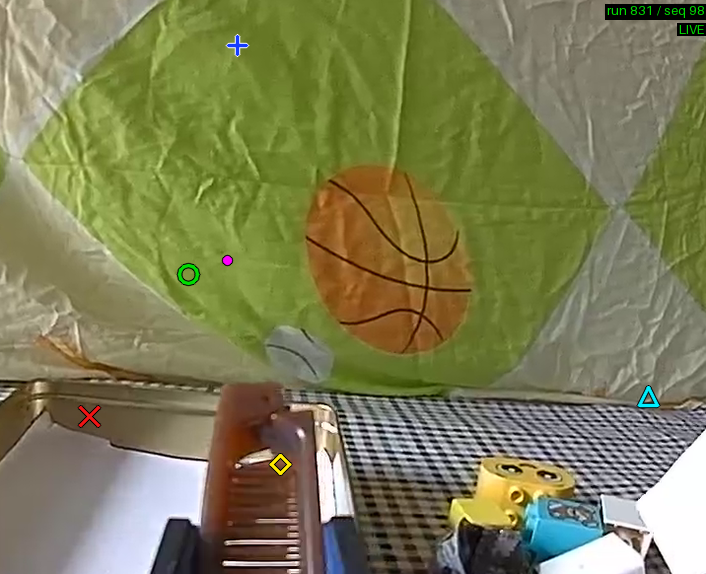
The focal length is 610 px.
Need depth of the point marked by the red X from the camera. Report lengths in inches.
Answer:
The point marked by the red X is at a depth of 13.9in.
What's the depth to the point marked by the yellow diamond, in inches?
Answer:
Measured from the camera, the point marked by the yellow diamond is 4.8in away.
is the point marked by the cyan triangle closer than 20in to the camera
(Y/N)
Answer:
N
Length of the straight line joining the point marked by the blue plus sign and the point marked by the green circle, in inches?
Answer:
Measured in 3D, the distance from the point marked by the blue plus sign to the point marked by the green circle is 7.6in.
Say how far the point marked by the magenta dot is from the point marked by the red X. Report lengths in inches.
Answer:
distance from the point marked by the magenta dot to the point marked by the red X is roughly 7.0in
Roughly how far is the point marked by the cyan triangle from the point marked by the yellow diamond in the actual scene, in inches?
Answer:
The estimated distance from the point marked by the yellow diamond to the point marked by the cyan triangle is 24.0in.
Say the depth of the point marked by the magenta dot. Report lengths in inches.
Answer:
In this image, the depth of the point marked by the magenta dot is roughly 19.0in.
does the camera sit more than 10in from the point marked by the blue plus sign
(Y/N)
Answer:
Y
